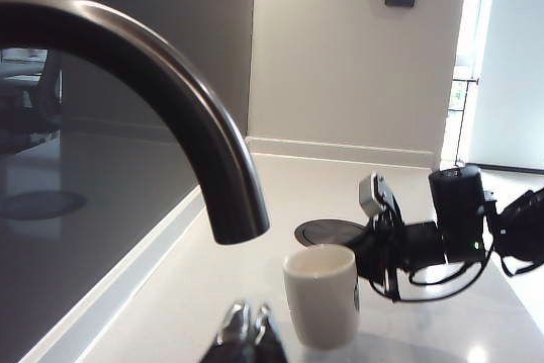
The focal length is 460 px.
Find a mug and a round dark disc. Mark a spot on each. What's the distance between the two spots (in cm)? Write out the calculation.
Mug: pixel (322, 283), depth: about 50.7 cm
Round dark disc: pixel (50, 203), depth: about 49.2 cm
Gap in the image plane: about 30.5 cm
Depth gap = 50.7 - 49.2 = 1.5 cm
Straight-line distance = sqrt(gap in the image plane^2 + depth gap^2) = sqrt(30.5^2 + 1.5^2) = 30.5 cm
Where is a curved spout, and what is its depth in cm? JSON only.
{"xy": [29, 18], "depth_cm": 16.6}
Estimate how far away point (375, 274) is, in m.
0.592
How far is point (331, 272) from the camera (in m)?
0.507
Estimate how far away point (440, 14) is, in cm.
130.2
